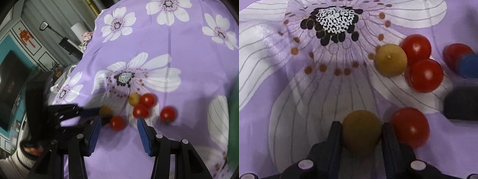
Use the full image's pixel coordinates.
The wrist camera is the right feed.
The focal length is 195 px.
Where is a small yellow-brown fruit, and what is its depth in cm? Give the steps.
Pixel: (361, 132)
Endpoints: (359, 156), (363, 110)
Size in the image = √((363 - 359)² + (156 - 110)²) = 46 px
Real size ≈ 2.8 cm
Depth = focal length · real size / size in the image = 195 · 2.8 / 46 = 11.9 cm
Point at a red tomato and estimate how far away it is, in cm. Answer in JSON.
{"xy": [410, 126], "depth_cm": 11.8}
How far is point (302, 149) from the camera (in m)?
0.103
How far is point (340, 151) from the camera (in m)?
0.103
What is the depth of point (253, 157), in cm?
10.5
